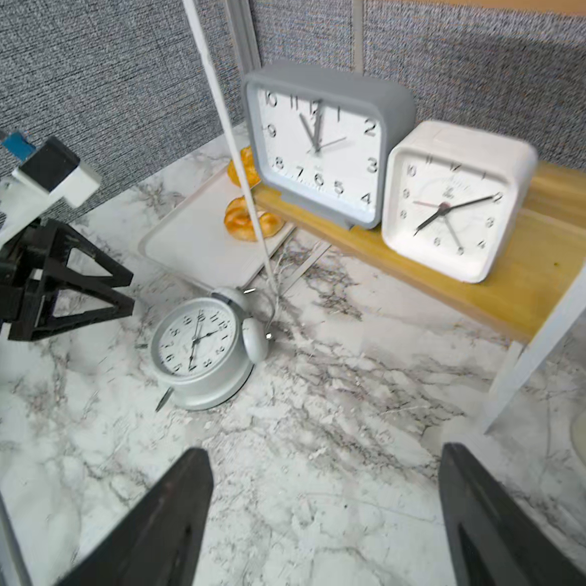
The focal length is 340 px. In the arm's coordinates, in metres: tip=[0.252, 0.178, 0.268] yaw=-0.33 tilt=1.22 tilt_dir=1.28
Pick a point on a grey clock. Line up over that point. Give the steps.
Grey clock: pixel (328, 120)
Where the gripper would land: (351, 567)
Gap right in the image ≈ -0.001 m
Gap up in the image ≈ 0.234 m
Image right, in the arm's axes = (cos(yaw), sin(yaw)) = (cos(-0.33), sin(-0.33)) = (0.946, -0.324)
Image up, in the arm's axes = (-sin(yaw), cos(yaw)) = (0.324, 0.946)
Move = gap right × image right + gap up × image up = -0.001 × (0.946, -0.324) + 0.234 × (0.324, 0.946) = (0.075, 0.222) m
New position = tip + move = (0.252, 0.178) + (0.075, 0.222) = (0.327, 0.400) m
Length of the move = √(0.075² + 0.222²) = 0.234 m
Lined up before moving (within 0.02 m)? 0.234 ≥ 0.02, so no
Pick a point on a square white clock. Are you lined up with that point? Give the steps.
Square white clock: pixel (459, 170)
Where the gripper would land: (351, 567)
Gap right in the image ≈ 0.083 m
Gap up in the image ≈ 0.168 m
Image right, in the arm's axes = (cos(yaw), sin(yaw)) = (cos(-0.33), sin(-0.33)) = (0.946, -0.324)
Image up, in the arm's axes = (-sin(yaw), cos(yaw)) = (0.324, 0.946)
Move = gap right × image right + gap up × image up = 0.083 × (0.946, -0.324) + 0.168 × (0.324, 0.946) = (0.133, 0.132) m
New position = tip + move = (0.252, 0.178) + (0.133, 0.132) = (0.385, 0.310) m
Length of the move = √(0.133² + 0.132²) = 0.187 m
Lined up (within 0.02 m)? 0.187 ≥ 0.02, so no
